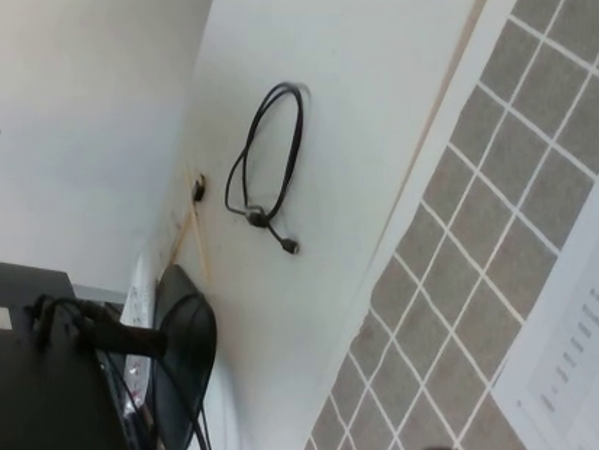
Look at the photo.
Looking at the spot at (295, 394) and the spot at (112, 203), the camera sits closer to the spot at (295, 394).
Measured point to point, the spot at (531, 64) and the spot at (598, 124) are 0.068 m apart.
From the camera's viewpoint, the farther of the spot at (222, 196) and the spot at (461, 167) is the spot at (222, 196).
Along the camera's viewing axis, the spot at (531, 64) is 0.472 m out.
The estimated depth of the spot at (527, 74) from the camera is 0.474 m.
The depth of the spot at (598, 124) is 0.417 m.
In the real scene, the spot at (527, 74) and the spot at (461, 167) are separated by 0.065 m, point to point.
